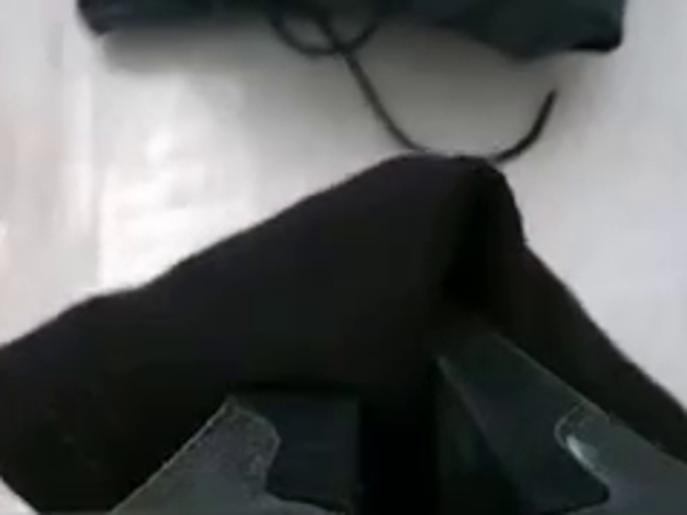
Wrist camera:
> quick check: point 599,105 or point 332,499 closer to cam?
point 332,499
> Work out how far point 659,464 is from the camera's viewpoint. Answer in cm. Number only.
6.7
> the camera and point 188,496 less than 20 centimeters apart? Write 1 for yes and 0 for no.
1
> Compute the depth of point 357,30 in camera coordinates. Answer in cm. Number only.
50.8
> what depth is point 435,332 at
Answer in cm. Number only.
9.1
